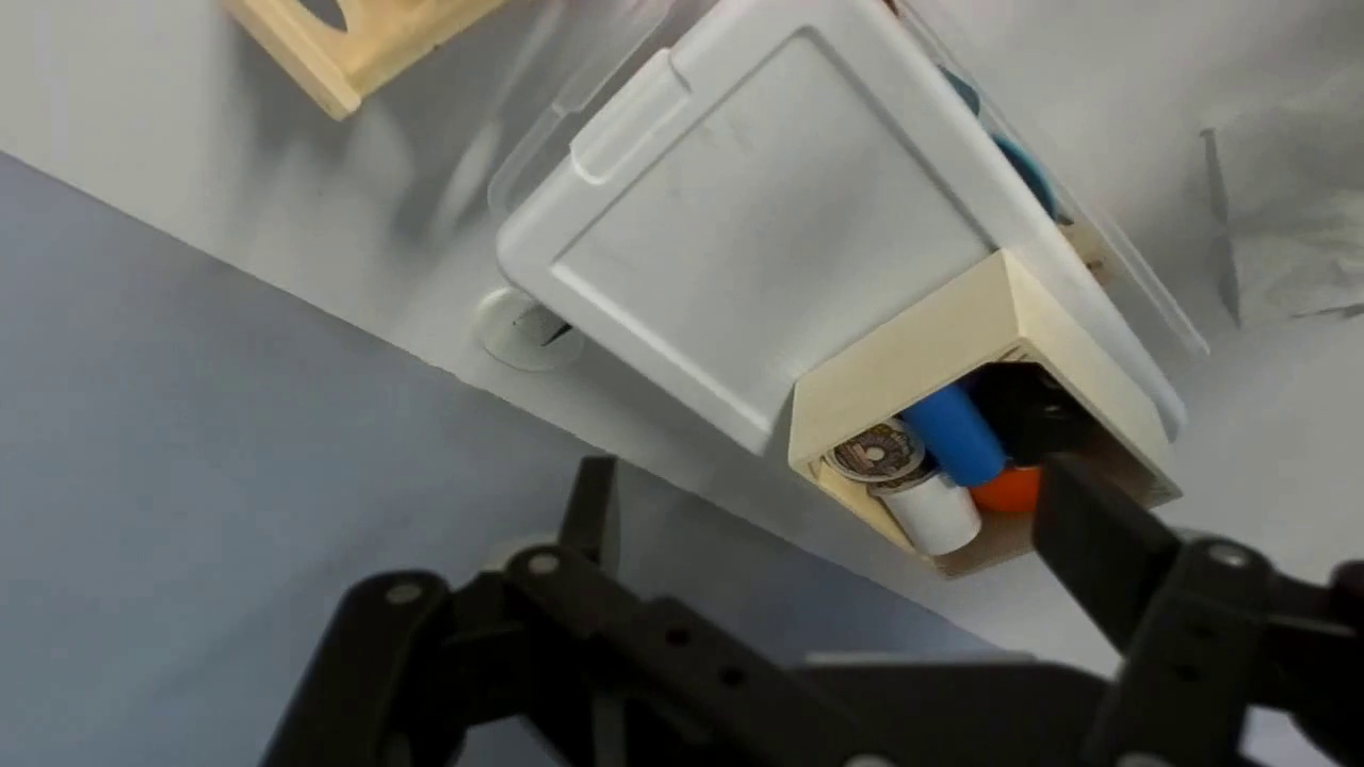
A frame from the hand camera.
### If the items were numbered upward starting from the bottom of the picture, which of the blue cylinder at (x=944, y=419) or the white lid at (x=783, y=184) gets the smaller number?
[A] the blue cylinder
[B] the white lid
[A] the blue cylinder

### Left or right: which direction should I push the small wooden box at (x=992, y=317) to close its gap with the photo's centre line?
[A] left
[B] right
[A] left

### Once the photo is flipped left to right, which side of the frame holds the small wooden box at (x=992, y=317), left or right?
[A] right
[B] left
[B] left

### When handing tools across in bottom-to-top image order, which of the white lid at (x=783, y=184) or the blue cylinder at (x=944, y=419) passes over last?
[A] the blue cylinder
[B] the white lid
[B] the white lid

